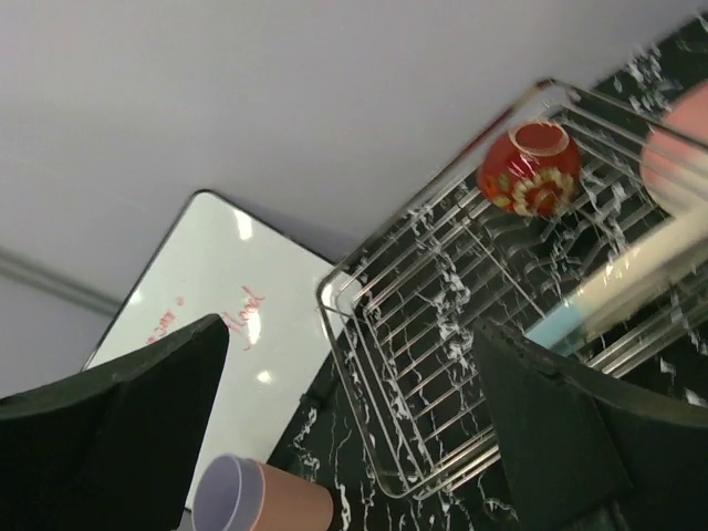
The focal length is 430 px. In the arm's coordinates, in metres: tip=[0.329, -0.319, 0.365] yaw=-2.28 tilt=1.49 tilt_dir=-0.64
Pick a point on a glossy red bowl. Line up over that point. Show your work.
Glossy red bowl: pixel (529, 170)
Going straight down, the gripper lands at: (609, 471)
Error right in the picture ≈ 0.026 m, after correcting for the viewing angle (in raw pixels, the point is left of the landing spot)
Error up in the picture ≈ 0.280 m
Picture right, in the arm's axes = (cos(yaw), sin(yaw)) = (cos(-2.28), sin(-2.28)) = (-0.651, -0.759)
Picture up, in the arm's axes = (-sin(yaw), cos(yaw)) = (0.759, -0.651)
Move = error right × picture right + error up × picture up = 0.026 × (-0.651, -0.759) + 0.280 × (0.759, -0.651) = (0.196, -0.202) m
Target = tip + move = (0.329, -0.319) + (0.196, -0.202) = (0.525, -0.521) m
Distance to move = √(0.196² + (-0.202)²) = 0.281 m
Lined up before the move (within 0.02 m)? 0.281 ≥ 0.02, so no
